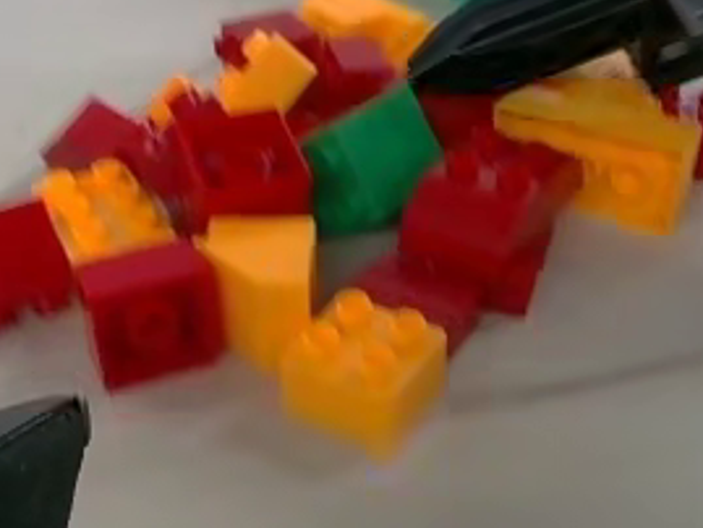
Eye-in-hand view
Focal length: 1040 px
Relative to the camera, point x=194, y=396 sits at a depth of 252 mm.
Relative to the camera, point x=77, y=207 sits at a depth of 282 mm.
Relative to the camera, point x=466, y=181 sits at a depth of 286 mm.
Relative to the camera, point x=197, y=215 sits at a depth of 270 mm.
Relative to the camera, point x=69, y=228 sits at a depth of 276 mm.
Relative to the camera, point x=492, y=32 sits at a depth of 321 mm.
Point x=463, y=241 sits 270 mm from the camera.
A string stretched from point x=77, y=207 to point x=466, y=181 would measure 105 mm.
